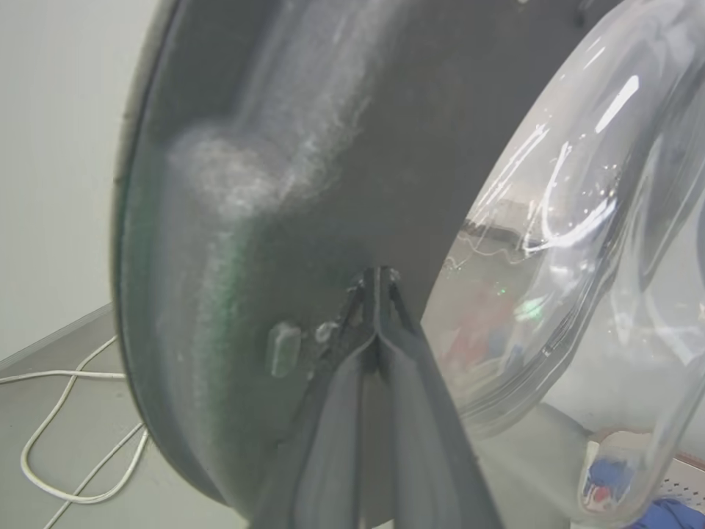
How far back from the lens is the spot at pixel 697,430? Roughly 45.4cm.
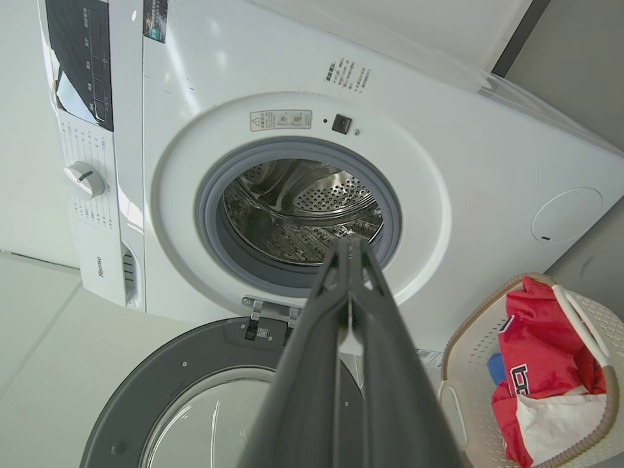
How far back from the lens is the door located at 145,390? Roughly 55.6cm.
